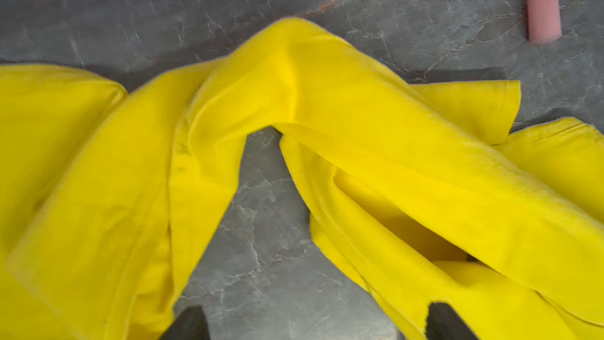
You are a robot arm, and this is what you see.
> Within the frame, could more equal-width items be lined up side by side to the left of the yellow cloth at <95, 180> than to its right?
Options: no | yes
no
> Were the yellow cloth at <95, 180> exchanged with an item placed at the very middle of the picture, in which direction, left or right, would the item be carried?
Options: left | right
left
